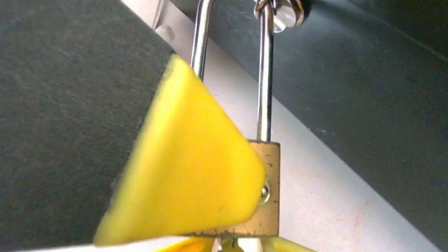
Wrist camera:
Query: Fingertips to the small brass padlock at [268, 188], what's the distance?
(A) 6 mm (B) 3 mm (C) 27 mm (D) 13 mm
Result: (C) 27 mm
